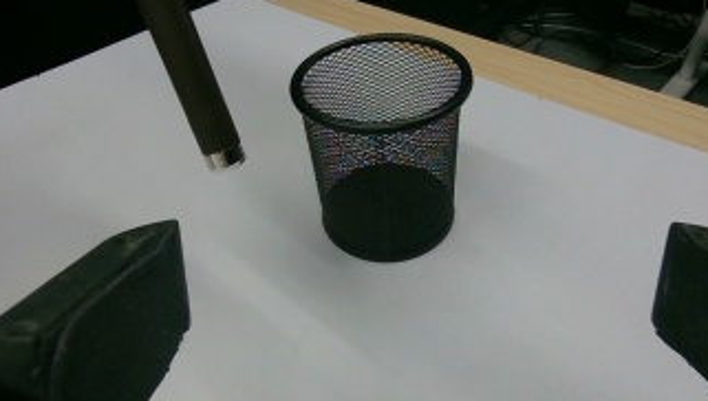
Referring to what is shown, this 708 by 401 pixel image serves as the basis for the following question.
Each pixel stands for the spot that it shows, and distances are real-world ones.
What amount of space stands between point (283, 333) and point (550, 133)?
0.782ft

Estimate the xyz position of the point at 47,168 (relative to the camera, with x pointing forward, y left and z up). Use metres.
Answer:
(0.371, 0.231, 0.024)

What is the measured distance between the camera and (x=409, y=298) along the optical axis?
0.26m

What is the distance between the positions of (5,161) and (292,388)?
0.31 meters

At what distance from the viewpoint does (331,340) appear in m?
0.24

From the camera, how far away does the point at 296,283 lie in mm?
273

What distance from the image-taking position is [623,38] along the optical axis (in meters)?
1.67

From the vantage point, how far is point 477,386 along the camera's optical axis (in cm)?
22.0

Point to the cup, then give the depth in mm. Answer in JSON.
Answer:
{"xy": [382, 148], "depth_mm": 219}

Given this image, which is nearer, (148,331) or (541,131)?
(148,331)

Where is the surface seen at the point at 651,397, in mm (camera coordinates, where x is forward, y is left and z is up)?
(207, -134, -89)

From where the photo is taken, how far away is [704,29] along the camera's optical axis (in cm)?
131.3

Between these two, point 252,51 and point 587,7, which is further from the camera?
point 587,7

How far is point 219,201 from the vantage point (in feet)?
1.08

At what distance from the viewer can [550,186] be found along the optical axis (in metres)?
0.31

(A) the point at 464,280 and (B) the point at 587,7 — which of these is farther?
(B) the point at 587,7

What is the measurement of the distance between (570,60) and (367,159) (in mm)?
1620

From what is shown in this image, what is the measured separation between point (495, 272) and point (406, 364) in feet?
0.24
